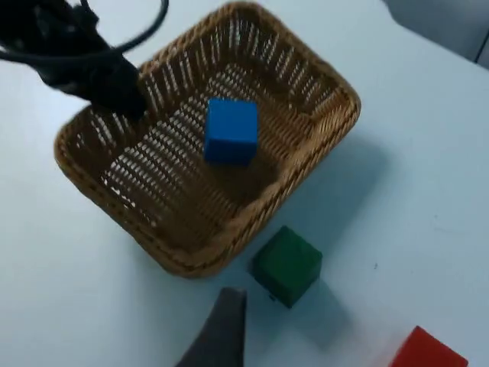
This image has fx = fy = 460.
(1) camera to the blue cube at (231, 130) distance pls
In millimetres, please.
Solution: Approximately 504 mm.
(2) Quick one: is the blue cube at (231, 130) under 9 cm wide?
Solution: yep
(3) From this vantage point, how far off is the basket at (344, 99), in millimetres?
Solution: The basket at (344, 99) sits about 521 mm away.
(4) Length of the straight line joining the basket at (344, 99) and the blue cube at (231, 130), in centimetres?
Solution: It's about 13.1 cm.
